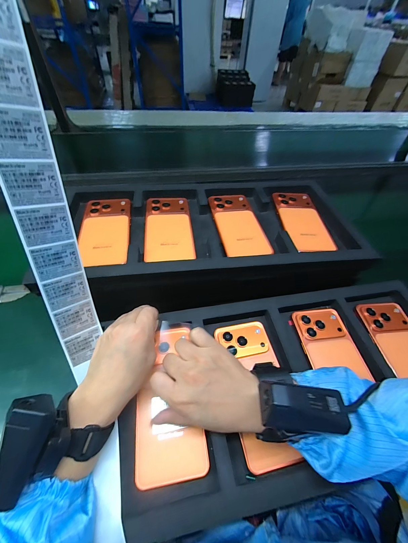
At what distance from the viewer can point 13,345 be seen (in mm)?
401

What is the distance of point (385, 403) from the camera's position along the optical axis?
0.622ft

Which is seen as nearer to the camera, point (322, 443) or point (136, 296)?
point (322, 443)

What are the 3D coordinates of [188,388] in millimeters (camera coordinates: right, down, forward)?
(-15, 116, 220)

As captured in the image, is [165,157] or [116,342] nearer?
[116,342]

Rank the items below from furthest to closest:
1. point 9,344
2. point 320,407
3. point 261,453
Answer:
point 9,344 > point 261,453 > point 320,407

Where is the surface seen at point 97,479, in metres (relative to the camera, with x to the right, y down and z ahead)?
(-0.101, 0.198, 0.212)

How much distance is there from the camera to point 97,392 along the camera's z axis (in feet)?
0.716

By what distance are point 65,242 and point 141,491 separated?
0.845 feet

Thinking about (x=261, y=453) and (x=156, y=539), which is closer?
(x=156, y=539)

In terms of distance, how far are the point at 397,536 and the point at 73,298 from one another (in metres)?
0.668

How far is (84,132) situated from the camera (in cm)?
106.5

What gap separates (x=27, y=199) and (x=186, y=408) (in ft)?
0.796

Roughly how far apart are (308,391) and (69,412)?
0.717 feet

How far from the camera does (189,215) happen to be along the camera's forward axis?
0.390 meters

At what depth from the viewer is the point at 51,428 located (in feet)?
0.585

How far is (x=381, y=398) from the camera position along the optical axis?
195 mm

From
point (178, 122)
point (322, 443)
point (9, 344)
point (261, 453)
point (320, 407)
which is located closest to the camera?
point (320, 407)

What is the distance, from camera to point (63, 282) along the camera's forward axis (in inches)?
9.44

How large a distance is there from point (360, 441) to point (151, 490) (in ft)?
0.657

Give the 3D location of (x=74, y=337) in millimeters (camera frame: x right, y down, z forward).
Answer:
(-153, 78, 262)

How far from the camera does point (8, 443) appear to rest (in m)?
0.166

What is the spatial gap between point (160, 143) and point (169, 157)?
0.532 feet
